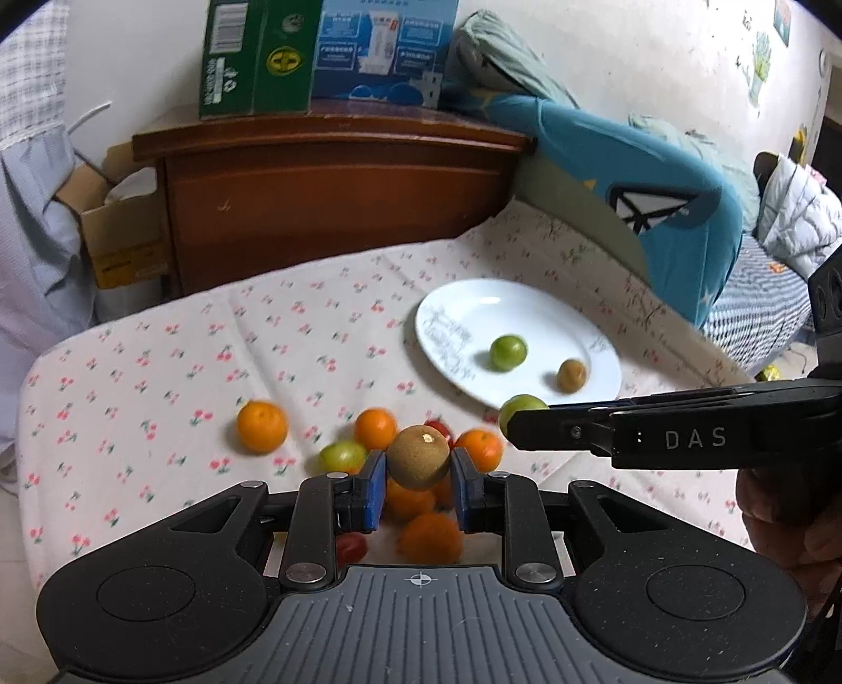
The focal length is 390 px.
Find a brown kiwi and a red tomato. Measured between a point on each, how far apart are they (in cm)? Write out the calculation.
Brown kiwi: at (419, 452), depth ≈ 14.1 cm
Red tomato: at (352, 544), depth ≈ 19.5 cm
Offset across the image ≈ 7.5 cm
Depth offset = 19.5 − 14.1 = 5.4 cm
Straight-line distance = √(offset across the image² + depth offset²) = √(7.5² + 5.4²) = 9.2 cm
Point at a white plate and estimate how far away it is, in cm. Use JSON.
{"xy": [460, 317], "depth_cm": 38.9}
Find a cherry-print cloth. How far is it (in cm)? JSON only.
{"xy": [127, 435], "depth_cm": 22.2}
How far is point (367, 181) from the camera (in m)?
0.426
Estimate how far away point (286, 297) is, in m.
0.367
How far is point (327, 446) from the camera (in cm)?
23.6
